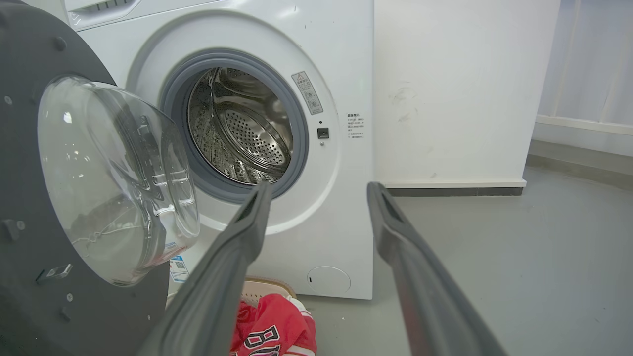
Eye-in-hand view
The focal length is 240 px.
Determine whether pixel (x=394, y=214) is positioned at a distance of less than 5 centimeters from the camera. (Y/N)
N
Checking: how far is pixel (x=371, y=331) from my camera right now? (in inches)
23.6 inches
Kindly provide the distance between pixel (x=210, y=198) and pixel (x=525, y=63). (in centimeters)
115.1 centimeters
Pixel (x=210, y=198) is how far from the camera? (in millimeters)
606 millimeters
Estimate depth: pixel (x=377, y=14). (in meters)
0.876 meters
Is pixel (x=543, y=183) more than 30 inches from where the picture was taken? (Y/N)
Y
